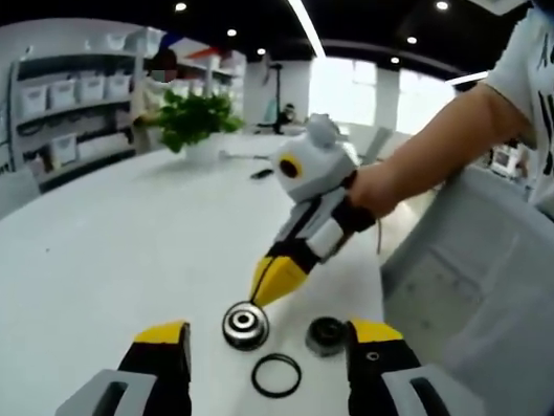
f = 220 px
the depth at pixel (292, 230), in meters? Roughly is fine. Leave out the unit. 0.24
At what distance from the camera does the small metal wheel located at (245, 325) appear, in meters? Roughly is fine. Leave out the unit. 0.19
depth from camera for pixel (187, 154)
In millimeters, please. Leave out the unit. 814
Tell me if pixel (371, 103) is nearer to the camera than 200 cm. Nope
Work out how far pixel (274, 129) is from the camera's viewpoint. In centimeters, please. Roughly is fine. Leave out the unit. 211
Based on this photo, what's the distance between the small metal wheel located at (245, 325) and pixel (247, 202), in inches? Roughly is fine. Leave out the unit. 14
